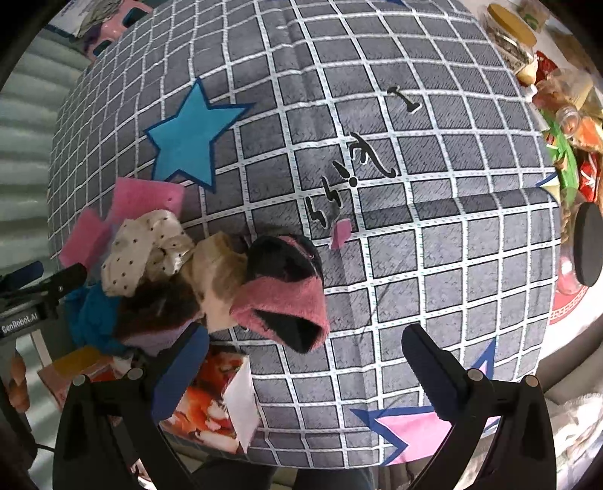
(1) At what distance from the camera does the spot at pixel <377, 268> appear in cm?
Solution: 16.9
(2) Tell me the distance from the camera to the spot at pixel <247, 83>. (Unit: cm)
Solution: 16.7
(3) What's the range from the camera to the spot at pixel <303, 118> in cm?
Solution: 16.5
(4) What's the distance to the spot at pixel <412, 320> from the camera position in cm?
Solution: 16.9
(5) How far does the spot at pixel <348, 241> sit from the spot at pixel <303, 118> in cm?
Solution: 10.7
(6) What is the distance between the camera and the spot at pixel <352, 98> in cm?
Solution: 15.9
